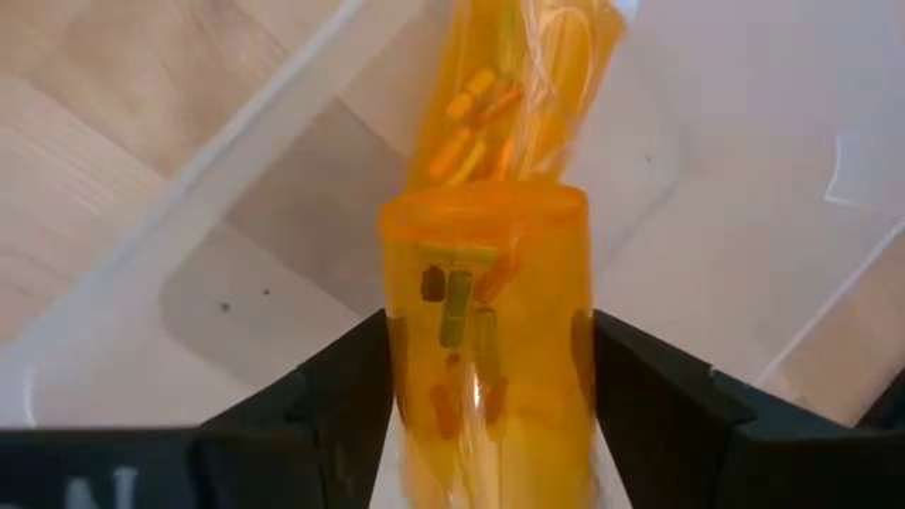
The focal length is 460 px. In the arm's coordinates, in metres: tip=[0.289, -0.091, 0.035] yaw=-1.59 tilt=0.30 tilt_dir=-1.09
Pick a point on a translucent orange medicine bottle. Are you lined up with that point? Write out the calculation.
Translucent orange medicine bottle: at (485, 318)
Where the gripper would land: (497, 331)
Offset right in the image ≈ -0.008 m
Offset up in the image ≈ 0.010 m
Image right, in the arm's axes = (cos(yaw), sin(yaw)) = (cos(-1.59), sin(-1.59)) = (-0.019, -1.000)
Image up, in the arm's axes = (-sin(yaw), cos(yaw)) = (1.000, -0.019)
Move = offset right × image right + offset up × image up = -0.008 × (-0.019, -1.000) + 0.010 × (1.000, -0.019) = (0.010, 0.008) m
Goal = tip + move = (0.289, -0.091) + (0.010, 0.008) = (0.299, -0.083) m
Distance to move = √(0.010² + 0.008²) = 0.013 m
Lined up (within 0.02 m)? 0.013 < 0.02, so yes
